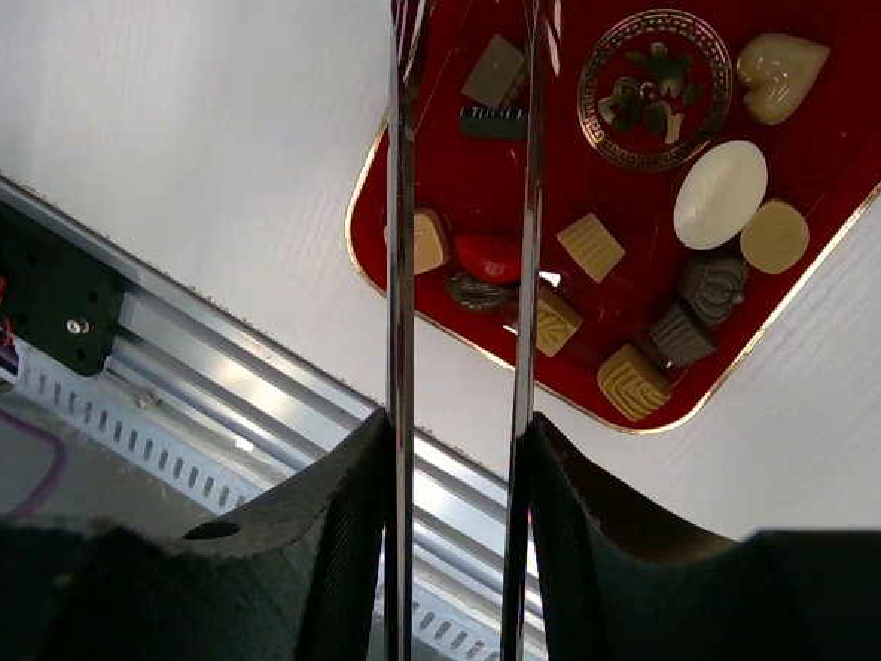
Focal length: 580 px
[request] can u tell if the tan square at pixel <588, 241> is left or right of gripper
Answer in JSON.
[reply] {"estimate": "right"}
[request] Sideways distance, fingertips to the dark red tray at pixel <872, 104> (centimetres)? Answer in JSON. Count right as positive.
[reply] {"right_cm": 14.0}
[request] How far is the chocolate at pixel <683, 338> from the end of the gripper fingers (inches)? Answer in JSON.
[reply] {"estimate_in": 4.7}
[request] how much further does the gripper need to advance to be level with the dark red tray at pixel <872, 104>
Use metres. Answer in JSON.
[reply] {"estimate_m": 0.111}
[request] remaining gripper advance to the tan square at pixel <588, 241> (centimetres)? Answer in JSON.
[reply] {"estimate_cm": 9.6}
